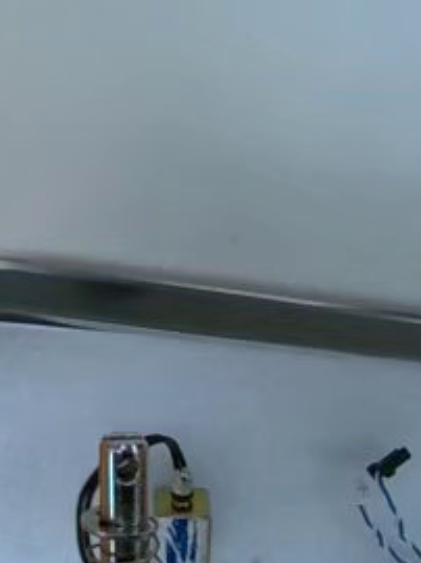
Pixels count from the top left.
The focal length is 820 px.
(1) The point at x=201, y=434: less than 31 centimeters from camera?
Solution: Yes
(2) If I'm looking through this camera, how far away is the point at x=5, y=5? Report lengths in centimetres.
Solution: 19.2 centimeters
(3) How far is the point at x=178, y=297 from where the picture was taken? Report lengths in centimetres.
Solution: 19.0 centimeters
(4) What's the as-the-crow-flies distance from the point at x=201, y=434 to the point at x=286, y=432? Report lengths in centimetres.
Solution: 2.5 centimeters
